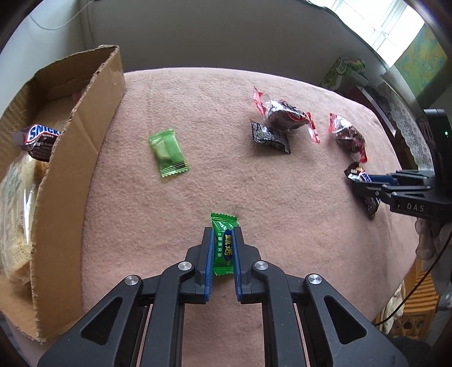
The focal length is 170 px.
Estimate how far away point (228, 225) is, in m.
0.126
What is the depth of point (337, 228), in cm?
15.2
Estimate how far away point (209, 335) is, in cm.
9.4
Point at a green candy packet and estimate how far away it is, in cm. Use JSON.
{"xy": [163, 143], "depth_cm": 14.2}
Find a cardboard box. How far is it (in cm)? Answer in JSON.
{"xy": [74, 155], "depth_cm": 8.5}
